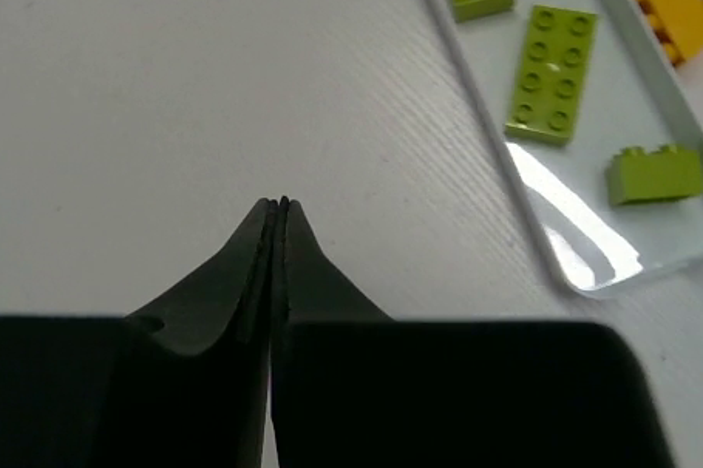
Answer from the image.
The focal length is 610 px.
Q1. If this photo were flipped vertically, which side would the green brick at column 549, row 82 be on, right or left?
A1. right

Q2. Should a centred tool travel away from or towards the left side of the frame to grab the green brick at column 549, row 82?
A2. away from

